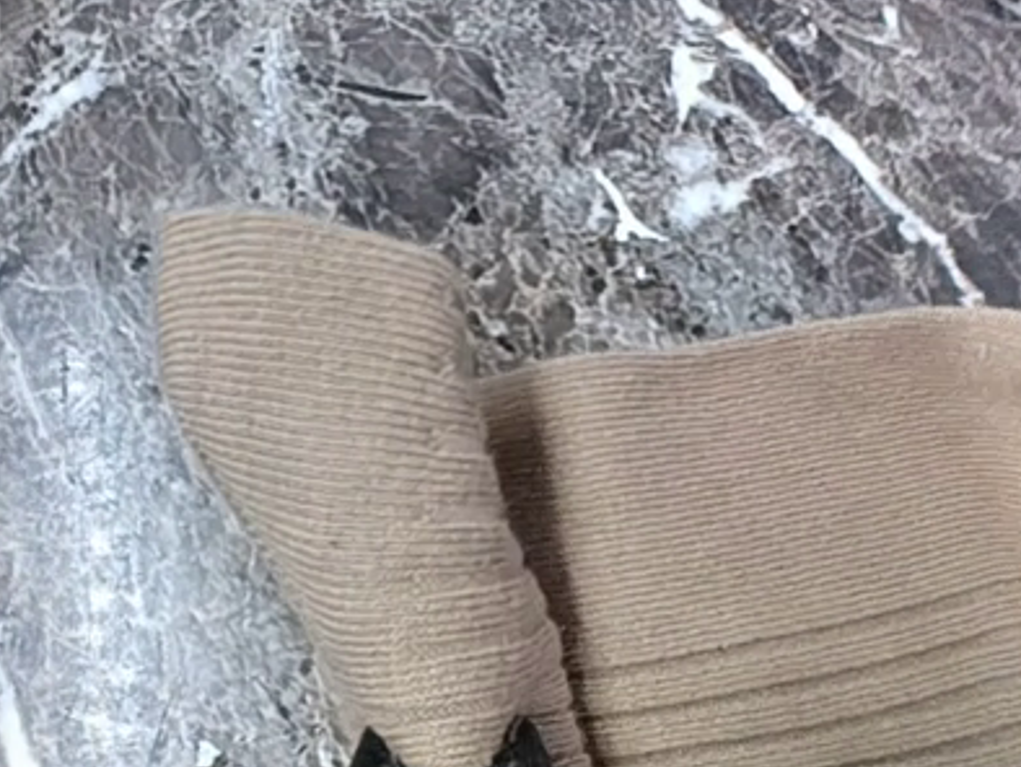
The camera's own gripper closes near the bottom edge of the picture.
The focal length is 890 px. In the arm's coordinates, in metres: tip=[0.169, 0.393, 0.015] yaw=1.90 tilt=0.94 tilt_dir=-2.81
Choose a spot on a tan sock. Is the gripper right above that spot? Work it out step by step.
Tan sock: at (887, 573)
Where the gripper would land: (447, 765)
Offset right in the picture ≈ 0.060 m
Offset up in the picture ≈ 0.022 m
Picture right, in the arm's axes = (cos(yaw), sin(yaw)) = (cos(1.90), sin(1.90)) = (-0.323, 0.946)
Picture up, in the arm's axes = (-sin(yaw), cos(yaw)) = (-0.946, -0.323)
Move = offset right * picture right + offset up * picture up = 0.060 * (-0.323, 0.946) + 0.022 * (-0.946, -0.323) = (-0.040, 0.050) m
Goal = tip + move = (0.169, 0.393) + (-0.040, 0.050) = (0.129, 0.443) m
Distance to move = sqrt((-0.040)^2 + 0.050^2) = 0.064 m
Lined up (within 0.02 m)? 0.064 >= 0.02, so no
